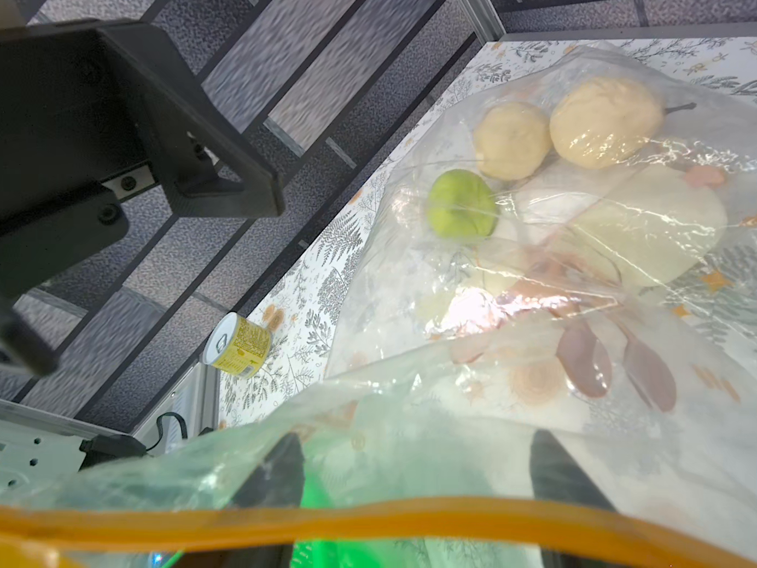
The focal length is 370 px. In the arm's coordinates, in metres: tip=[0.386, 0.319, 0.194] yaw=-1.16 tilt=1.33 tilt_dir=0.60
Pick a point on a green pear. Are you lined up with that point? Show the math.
Green pear: at (462, 208)
Spot straight below the gripper: (621, 557)
Error right in the image ≈ -0.036 m
Error up in the image ≈ 0.239 m
Image right, in the arm's axes = (cos(yaw), sin(yaw)) = (cos(-1.16), sin(-1.16)) = (0.399, -0.917)
Image up, in the arm's axes = (-sin(yaw), cos(yaw)) = (0.917, 0.399)
Move = error right × image right + error up × image up = -0.036 × (0.399, -0.917) + 0.239 × (0.917, 0.399) = (0.205, 0.128) m
Target = tip + move = (0.386, 0.319) + (0.205, 0.128) = (0.591, 0.447) m
Length of the move = √(0.205² + 0.128²) = 0.242 m
Lined up (within 0.02 m)? 0.242 ≥ 0.02, so no
